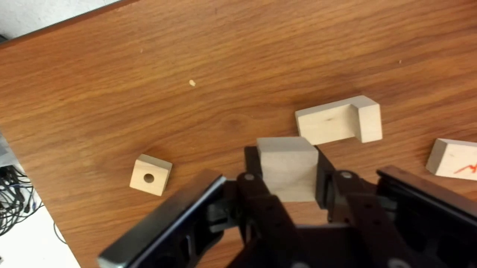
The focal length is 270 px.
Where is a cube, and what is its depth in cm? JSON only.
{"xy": [289, 175], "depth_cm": 14.9}
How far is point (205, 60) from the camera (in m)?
0.222
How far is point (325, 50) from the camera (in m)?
0.215
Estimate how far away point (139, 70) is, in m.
0.228
